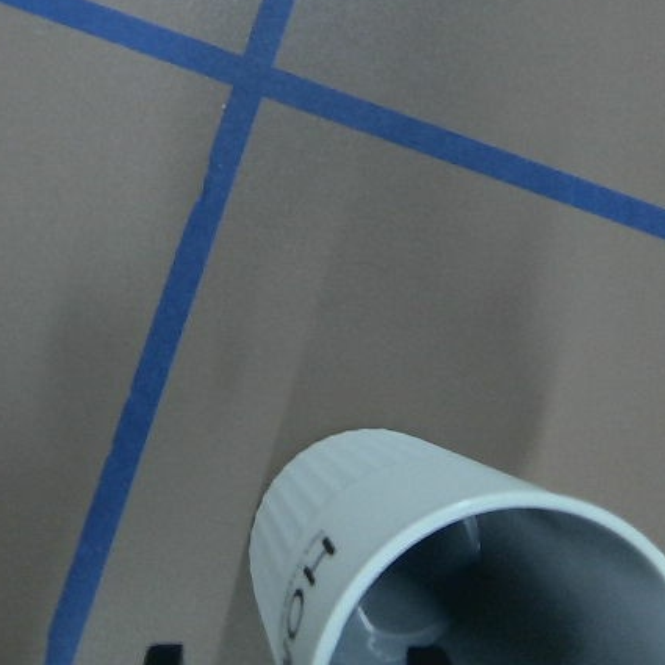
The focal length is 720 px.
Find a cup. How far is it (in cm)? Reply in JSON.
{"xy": [440, 548], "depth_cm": 22.0}
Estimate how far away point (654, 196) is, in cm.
24.0
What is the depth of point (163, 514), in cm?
22.1
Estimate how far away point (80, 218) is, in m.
0.221
